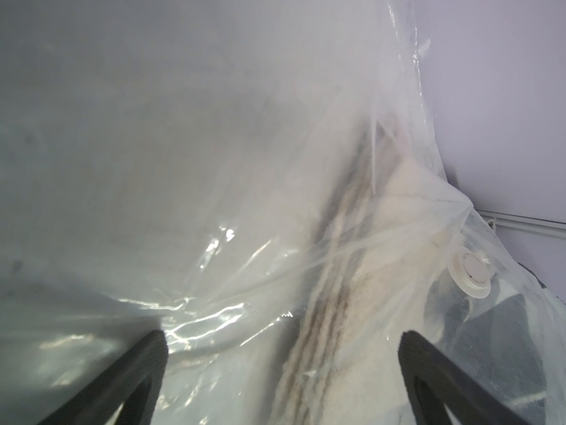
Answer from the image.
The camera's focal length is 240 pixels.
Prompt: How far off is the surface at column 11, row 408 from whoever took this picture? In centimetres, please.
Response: Approximately 7 centimetres.

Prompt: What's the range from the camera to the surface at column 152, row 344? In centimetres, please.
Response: 9 centimetres or so.

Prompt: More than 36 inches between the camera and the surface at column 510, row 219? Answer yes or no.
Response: No

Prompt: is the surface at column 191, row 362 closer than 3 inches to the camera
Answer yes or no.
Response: No

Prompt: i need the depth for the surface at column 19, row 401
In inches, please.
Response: About 3 inches.

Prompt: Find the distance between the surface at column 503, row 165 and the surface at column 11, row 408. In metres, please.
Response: approx 0.58 metres

